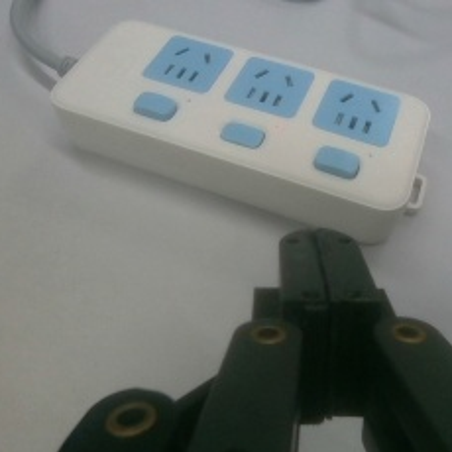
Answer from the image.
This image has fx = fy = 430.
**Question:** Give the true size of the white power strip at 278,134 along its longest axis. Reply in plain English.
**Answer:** It comes to about 17.5 cm.

